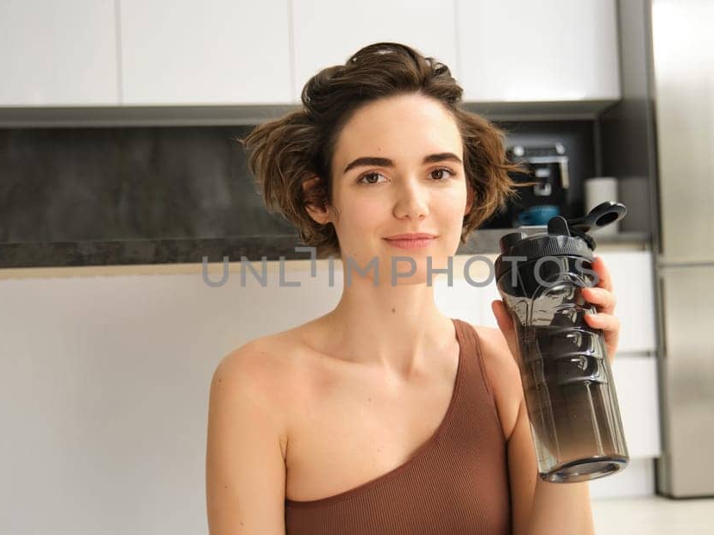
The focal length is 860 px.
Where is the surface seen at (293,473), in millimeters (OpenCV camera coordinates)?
(-81, 267, 1122)

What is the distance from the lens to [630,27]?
261cm

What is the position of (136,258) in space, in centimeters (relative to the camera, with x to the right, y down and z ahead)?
(-47, -2, 186)

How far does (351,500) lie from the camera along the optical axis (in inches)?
43.3

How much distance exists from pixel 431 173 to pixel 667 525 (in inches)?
58.7

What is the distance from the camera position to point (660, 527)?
2.14 meters

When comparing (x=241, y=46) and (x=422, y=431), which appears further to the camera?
(x=241, y=46)

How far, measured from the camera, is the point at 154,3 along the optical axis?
270cm

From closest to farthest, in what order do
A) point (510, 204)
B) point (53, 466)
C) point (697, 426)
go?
1. point (53, 466)
2. point (697, 426)
3. point (510, 204)

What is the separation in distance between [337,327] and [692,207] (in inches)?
62.2

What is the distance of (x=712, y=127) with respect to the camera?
2.43m

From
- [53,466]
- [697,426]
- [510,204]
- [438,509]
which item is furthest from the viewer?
[510,204]

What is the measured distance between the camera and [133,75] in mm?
2718

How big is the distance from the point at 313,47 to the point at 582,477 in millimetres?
2075

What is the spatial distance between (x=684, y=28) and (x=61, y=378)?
190 centimetres

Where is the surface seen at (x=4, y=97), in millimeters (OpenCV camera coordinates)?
(-1079, -522, 2707)

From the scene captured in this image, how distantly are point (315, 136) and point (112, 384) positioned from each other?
2.47 feet

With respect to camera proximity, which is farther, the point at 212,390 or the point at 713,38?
the point at 713,38

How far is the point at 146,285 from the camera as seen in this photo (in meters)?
1.69

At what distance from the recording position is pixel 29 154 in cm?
305

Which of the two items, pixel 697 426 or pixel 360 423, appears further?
pixel 697 426

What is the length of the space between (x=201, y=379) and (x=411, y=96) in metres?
0.75

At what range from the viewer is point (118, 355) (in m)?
1.66
